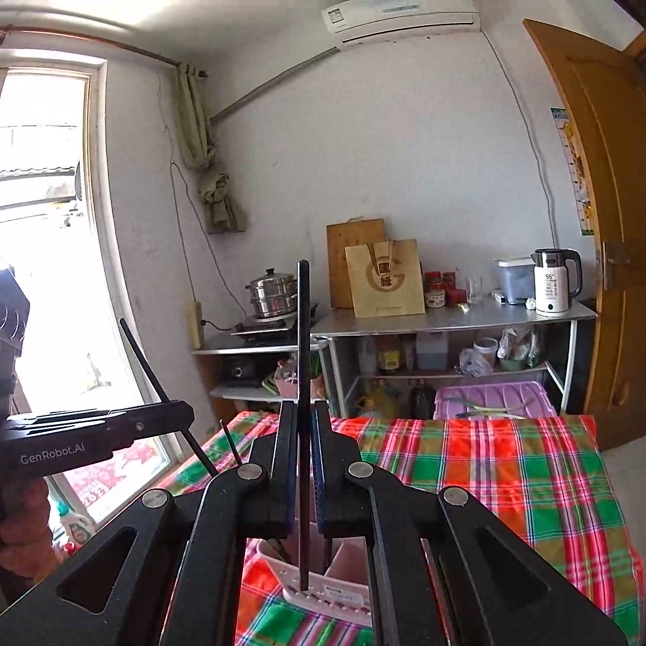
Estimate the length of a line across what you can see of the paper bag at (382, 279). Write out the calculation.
True size ≈ 30.6 cm
Edges: (350, 284), (421, 274)
Size in pixels = sqrt((421 - 350)^2 + (284 - 274)^2) = 72 px
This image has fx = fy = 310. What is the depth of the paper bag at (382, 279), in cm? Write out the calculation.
Depth = focal length * true size / size in pixels = 310 * 30.6 / 72 = 131.8 cm
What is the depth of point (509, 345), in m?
1.17
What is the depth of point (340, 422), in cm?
61.7
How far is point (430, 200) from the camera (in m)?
1.29
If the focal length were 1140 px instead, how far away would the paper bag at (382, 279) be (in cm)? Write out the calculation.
Depth = focal length * true size / size in pixels = 1140 * 30.6 / 72 = 484.5 cm
